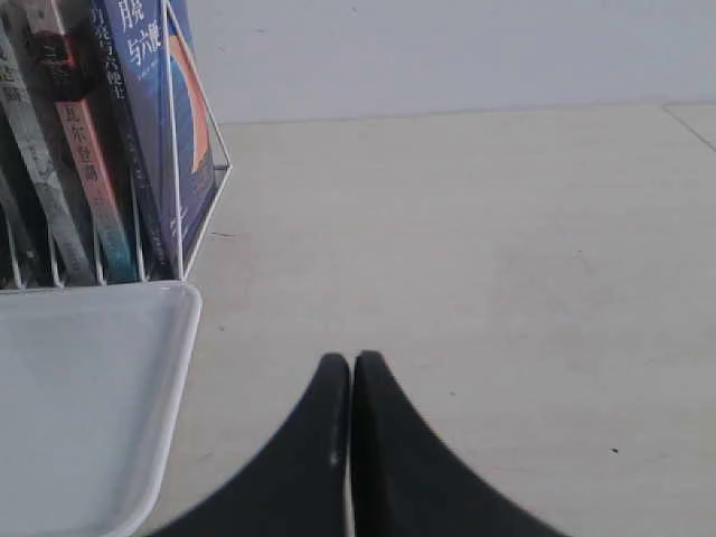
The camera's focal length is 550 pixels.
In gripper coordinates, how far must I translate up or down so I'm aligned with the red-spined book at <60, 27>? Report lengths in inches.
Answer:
In the tool frame, the vertical correction needed to align with the red-spined book at <60, 27> is 3.1 inches up.
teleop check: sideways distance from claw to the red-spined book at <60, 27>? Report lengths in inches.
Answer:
6.5 inches to the left to line up with the red-spined book at <60, 27>.
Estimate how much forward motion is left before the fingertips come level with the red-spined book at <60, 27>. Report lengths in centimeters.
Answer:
Estimated 24.1 centimeters.
